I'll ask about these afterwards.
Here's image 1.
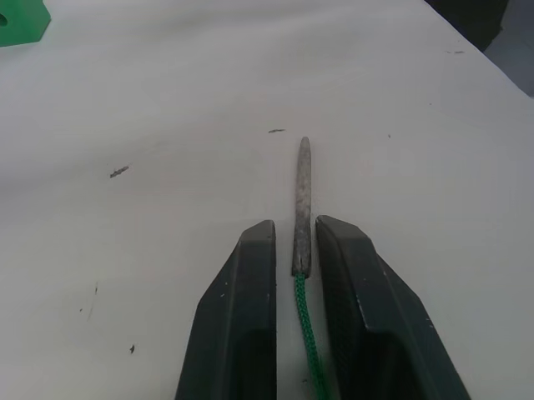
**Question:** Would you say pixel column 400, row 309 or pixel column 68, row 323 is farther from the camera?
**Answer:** pixel column 68, row 323

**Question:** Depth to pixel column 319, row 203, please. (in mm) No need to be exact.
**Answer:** 106 mm

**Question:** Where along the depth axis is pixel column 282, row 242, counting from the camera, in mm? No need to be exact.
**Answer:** 98 mm

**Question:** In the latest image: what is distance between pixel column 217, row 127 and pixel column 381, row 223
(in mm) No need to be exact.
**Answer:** 73 mm

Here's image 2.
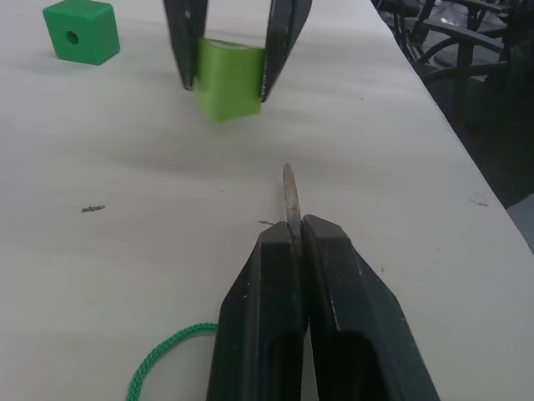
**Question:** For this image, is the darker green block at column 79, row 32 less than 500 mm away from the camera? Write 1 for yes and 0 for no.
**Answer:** 1

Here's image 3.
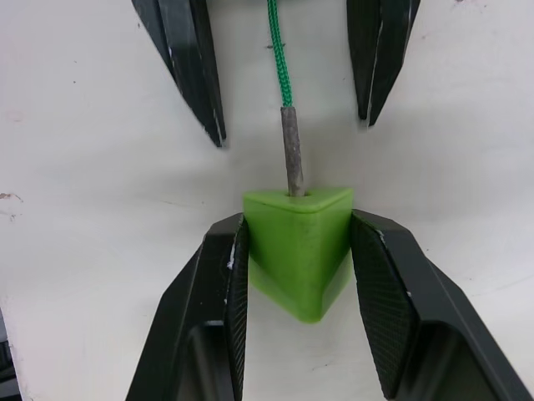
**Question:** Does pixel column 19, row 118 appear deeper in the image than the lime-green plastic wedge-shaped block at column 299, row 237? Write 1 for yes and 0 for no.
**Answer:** 1

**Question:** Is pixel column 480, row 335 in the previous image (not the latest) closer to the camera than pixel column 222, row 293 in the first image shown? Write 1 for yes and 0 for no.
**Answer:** 0

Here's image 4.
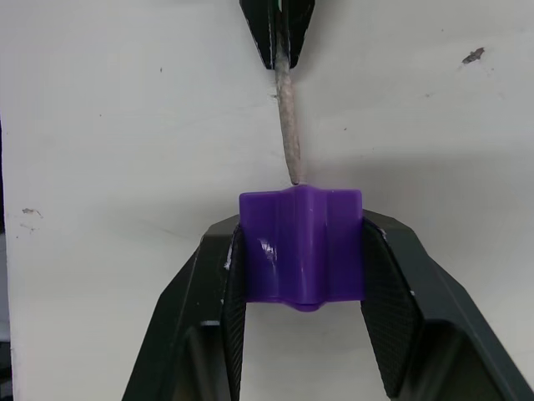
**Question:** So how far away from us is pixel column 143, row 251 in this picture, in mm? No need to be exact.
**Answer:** 108 mm

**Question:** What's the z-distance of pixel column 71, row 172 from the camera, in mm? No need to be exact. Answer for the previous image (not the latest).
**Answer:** 102 mm

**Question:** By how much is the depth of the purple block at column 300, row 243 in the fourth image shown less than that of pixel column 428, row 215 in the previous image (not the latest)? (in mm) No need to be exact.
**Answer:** 25 mm

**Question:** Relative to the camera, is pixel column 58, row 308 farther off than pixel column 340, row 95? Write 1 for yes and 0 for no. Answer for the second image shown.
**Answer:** 0

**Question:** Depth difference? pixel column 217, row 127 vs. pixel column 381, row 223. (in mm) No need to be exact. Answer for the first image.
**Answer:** 33 mm

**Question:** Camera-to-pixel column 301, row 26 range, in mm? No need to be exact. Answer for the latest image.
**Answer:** 97 mm

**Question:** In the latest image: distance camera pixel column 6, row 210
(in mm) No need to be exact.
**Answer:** 114 mm

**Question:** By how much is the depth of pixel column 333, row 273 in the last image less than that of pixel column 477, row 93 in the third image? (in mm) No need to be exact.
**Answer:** 21 mm

